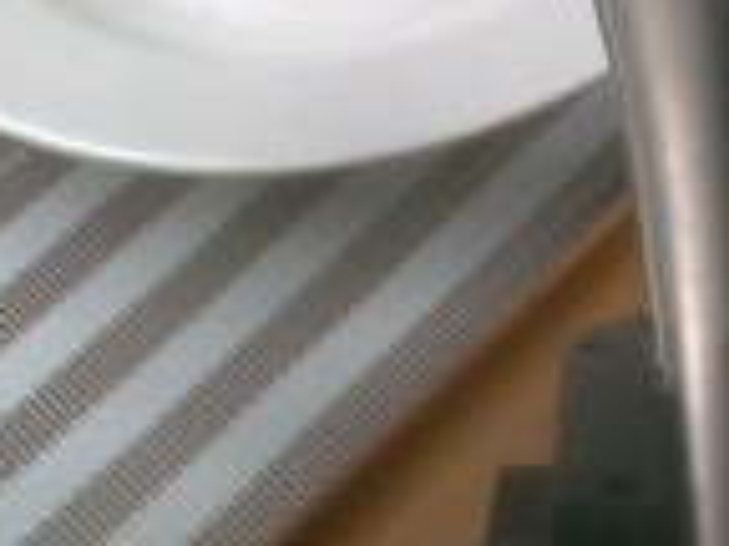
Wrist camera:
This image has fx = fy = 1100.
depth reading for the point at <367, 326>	0.217 meters
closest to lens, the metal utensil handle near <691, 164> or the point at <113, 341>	the metal utensil handle near <691, 164>
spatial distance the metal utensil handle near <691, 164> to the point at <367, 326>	0.126 meters
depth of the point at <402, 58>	0.213 meters
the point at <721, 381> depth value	0.090 meters
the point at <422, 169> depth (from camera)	0.229 meters
